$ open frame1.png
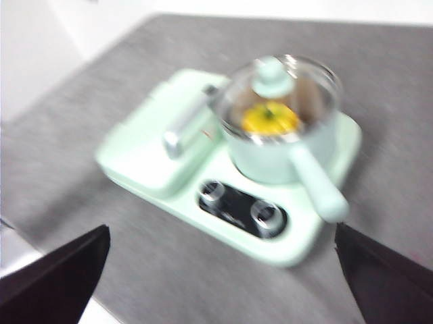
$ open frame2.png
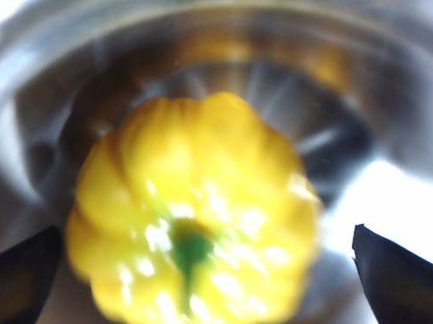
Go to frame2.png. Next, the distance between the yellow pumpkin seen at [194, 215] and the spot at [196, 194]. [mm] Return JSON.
{"answer_mm": 7}
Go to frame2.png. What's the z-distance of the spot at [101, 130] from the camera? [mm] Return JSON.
{"answer_mm": 177}
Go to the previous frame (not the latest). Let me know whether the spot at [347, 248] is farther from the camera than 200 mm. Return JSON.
{"answer": false}
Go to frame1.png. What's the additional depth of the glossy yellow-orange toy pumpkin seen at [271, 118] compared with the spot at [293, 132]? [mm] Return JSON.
{"answer_mm": 79}
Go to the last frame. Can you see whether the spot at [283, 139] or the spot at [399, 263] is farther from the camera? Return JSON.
{"answer": "spot at [283, 139]"}
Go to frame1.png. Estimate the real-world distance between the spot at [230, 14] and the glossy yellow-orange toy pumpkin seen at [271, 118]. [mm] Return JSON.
{"answer_mm": 624}
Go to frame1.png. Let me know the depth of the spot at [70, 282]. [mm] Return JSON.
{"answer_mm": 96}
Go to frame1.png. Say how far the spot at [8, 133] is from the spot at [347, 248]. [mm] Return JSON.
{"answer_mm": 891}
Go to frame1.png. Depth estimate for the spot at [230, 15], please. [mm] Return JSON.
{"answer_mm": 914}
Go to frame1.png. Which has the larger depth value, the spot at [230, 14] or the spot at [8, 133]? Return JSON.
{"answer": "spot at [230, 14]"}
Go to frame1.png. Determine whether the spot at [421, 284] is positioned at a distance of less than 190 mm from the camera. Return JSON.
{"answer": true}
